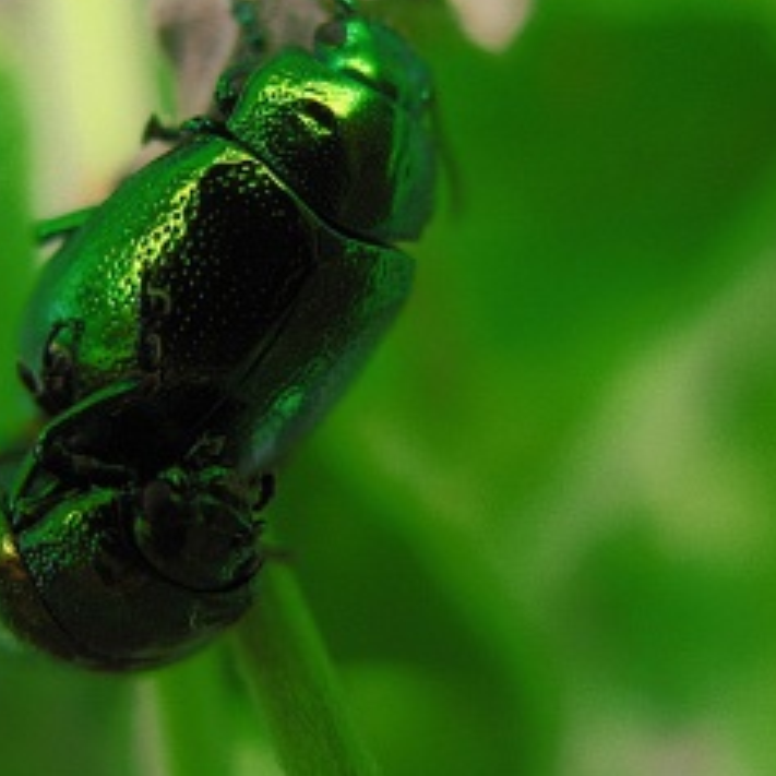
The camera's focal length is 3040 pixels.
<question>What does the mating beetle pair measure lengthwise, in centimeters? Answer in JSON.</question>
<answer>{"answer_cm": 1.3}</answer>
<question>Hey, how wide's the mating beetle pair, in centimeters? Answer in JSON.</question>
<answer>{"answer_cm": 0.5}</answer>
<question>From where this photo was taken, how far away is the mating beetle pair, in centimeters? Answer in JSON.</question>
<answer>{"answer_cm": 5.3}</answer>
